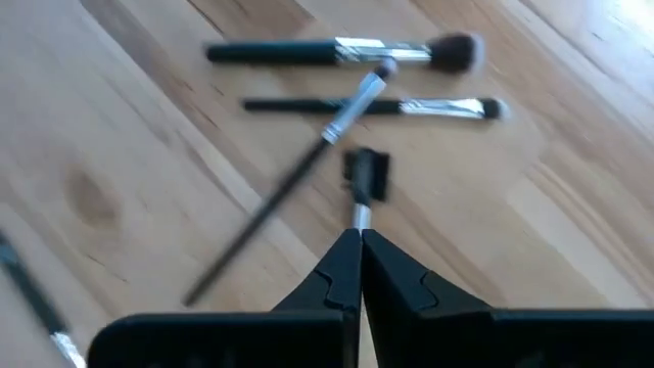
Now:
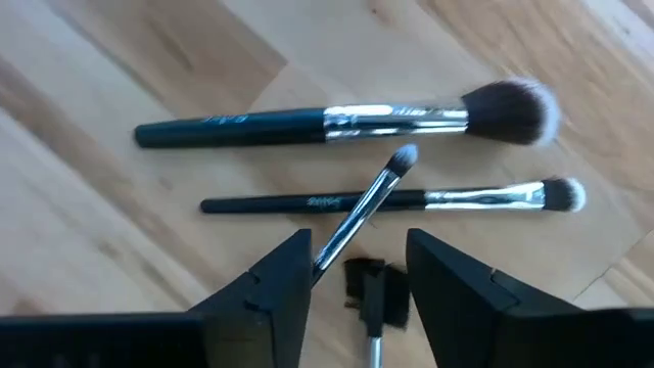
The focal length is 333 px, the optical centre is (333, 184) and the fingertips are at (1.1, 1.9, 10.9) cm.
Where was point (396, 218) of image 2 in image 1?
[381, 121]
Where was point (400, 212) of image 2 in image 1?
[383, 116]
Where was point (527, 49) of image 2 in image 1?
[469, 25]
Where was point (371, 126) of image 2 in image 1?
[367, 56]
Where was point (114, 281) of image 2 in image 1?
[165, 164]
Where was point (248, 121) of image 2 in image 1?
[285, 45]
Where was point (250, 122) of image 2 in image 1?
[287, 46]
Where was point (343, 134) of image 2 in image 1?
[348, 60]
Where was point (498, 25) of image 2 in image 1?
[453, 13]
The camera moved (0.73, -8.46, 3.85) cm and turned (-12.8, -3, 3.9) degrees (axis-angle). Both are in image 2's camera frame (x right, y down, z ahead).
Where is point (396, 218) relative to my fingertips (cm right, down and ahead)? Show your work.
Same point in image 1: (381, 121)
Lens distortion: small
Without the rotation = (381, 121) rotated by (12.8, 3, -3.9) degrees = (396, 34)
Shift in y = 34 - 218 = -184 px
Pixels from centre = 34 - 184 = -150 px
Depth = (focal length * move down - pixels from centre * move ahead) / shift = (333 * (-8.46) - (-150) * 3.85) / (-184) = (-2817.18 - (-577.5)) / (-184) = -2239.68 / (-184) = 12.2 cm
Right of the camera = (x - centre x) * depth / focal length = (396 - 333) * 12.2 / 333 = 2.3 cm
Down from the camera = (y - centre y) * depth / focal length = (218 - 184) * 12.2 / 333 = 1.2 cm
Offset = (right, down, depth) - fingertips = (2.3, 1.2, 12.2) - (1.1, 1.9, 10.9) = (1.2, -0.7, 1.3) cm
Between the fingers? maybe
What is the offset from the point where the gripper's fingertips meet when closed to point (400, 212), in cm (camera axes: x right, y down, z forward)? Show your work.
Same point in image 1: (383, 116)
Lens distortion: small
Without the rotation = (383, 116) rotated by (12.8, 3, -3.9) degrees = (398, 28)
Shift in y = 28 - 212 = -184 px
Pixels from centre = 28 - 184 = -156 px
Depth = (focal length * move down - pixels from centre * move ahead) / shift = (333 * (-8.46) - (-156) * 3.85) / (-184) = (-2817.18 - (-600.6)) / (-184) = -2216.58 / (-184) = 12.0 cm
Right of the camera = (x - centre x) * depth / focal length = (400 - 333) * 12.0 / 333 = 2.4 cm
Down from the camera = (y - centre y) * depth / focal length = (212 - 184) * 12.0 / 333 = 1.0 cm
Offset = (right, down, depth) - fingertips = (2.4, 1.0, 12.0) - (1.1, 1.9, 10.9) = (1.3, -0.9, 1.1) cm
Between the fingers? maybe
